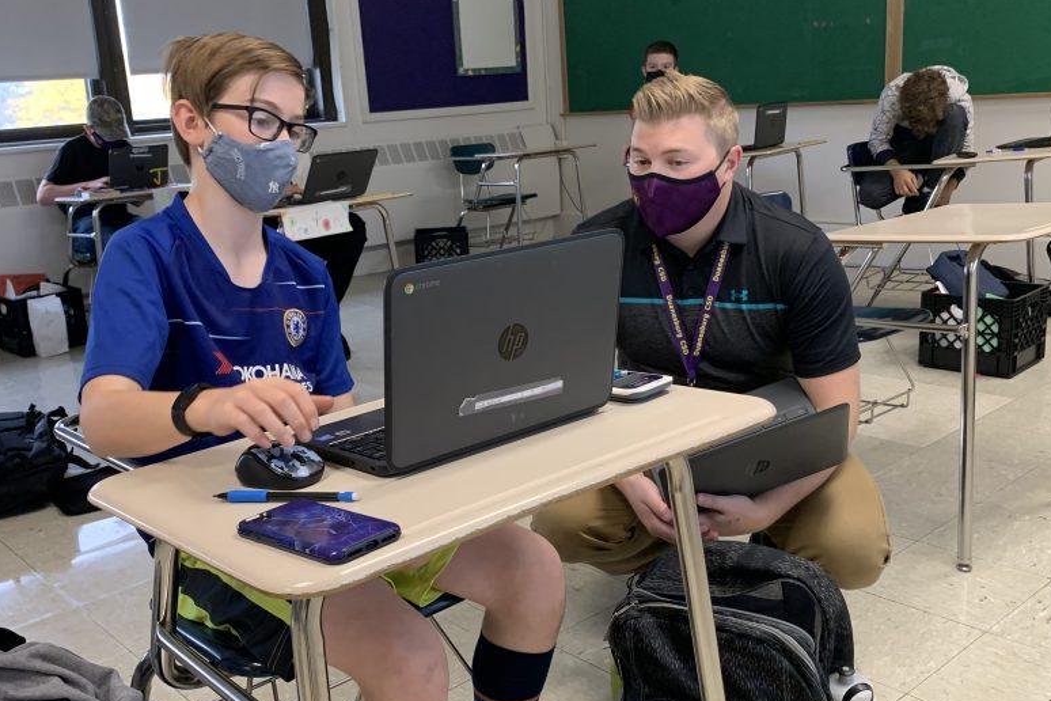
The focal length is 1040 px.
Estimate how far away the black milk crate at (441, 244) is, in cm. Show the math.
Edge pixels: (413, 246), (469, 241)
Real span across the view ≈ 35.8 cm
Span in pixels = √((469 - 413)² + (246 - 241)²) = 56 px
Depth = focal length · real span / span in pixels = 1040 · 35.8 / 56 = 664.9 cm
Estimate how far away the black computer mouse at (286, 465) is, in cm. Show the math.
Edge pixels: (235, 467), (325, 467)
Real span across the view ≈ 9.1 cm
Span in pixels = 325 - 235 = 90 px
Depth = focal length · real span / span in pixels = 1040 · 9.1 / 90 = 105.2 cm
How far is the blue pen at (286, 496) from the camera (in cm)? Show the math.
Edge pixels: (214, 495), (356, 495)
Real span across the view ≈ 14.0 cm
Span in pixels = 356 - 214 = 142 px
Depth = focal length · real span / span in pixels = 1040 · 14.0 / 142 = 102.5 cm
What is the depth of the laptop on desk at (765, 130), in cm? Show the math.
Edge pixels: (765, 103), (765, 150)
Real span across the view ≈ 25.7 cm
Span in pixels = 150 - 103 = 47 px
Depth = focal length · real span / span in pixels = 1040 · 25.7 / 47 = 568.7 cm
